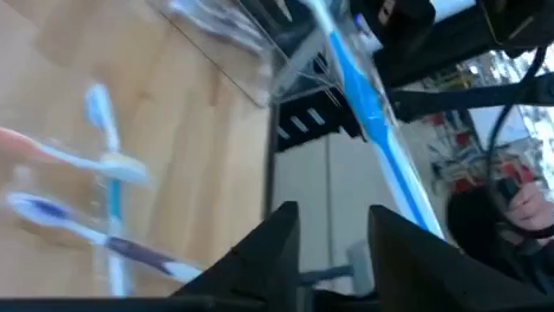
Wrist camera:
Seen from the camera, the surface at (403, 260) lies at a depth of 3.1 in.
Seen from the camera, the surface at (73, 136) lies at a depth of 11.3 in.
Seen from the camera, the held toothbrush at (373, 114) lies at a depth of 6.9 in.
